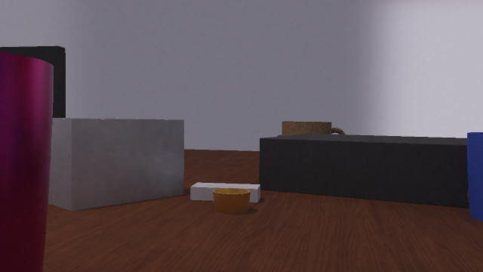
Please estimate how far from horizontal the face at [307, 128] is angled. 89 degrees
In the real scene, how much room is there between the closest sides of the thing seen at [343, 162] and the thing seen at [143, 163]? 0.11 metres
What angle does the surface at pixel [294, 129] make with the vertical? 1 degree
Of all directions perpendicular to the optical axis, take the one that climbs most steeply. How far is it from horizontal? 88 degrees
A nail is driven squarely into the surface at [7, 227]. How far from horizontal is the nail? 4 degrees
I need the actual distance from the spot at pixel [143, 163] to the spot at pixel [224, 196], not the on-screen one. 0.12 metres
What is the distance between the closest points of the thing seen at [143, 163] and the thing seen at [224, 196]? 0.09 metres
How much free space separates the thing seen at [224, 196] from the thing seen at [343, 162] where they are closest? 0.12 metres
